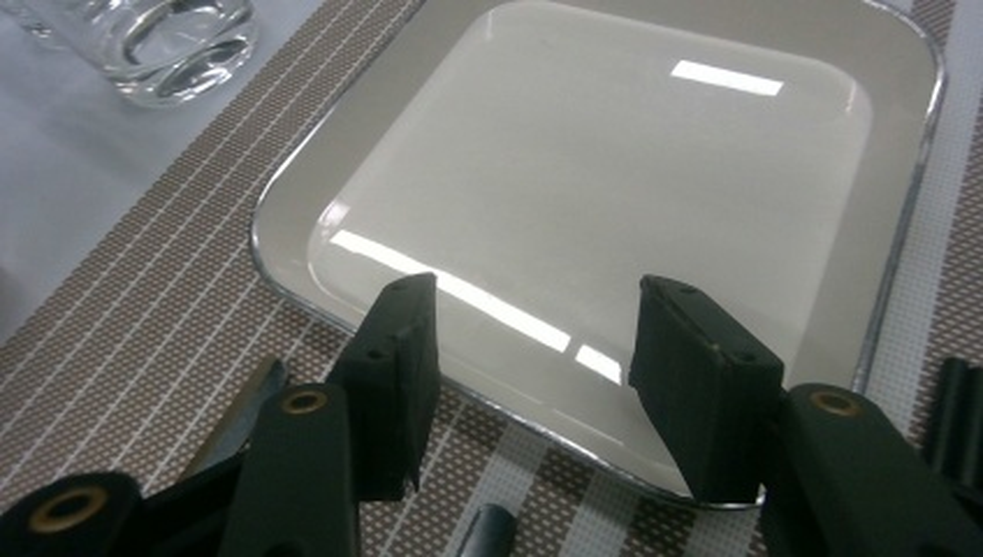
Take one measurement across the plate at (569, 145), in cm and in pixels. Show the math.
Physical size ≈ 16.3 cm
Opposite edges: (388, 47), (882, 310)
Size in pixels = √((882 - 388)² + (310 - 47)²) = 560 px
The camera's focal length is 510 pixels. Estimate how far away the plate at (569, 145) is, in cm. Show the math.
Depth = focal length × physical size / size in pixels = 510 × 16.3 / 560 = 14.8 cm
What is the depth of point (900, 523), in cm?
4.9
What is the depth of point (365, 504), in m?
0.118
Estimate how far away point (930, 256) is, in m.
0.126
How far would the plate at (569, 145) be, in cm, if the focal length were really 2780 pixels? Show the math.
Depth = focal length × physical size / size in pixels = 2780 × 16.3 / 560 = 80.9 cm
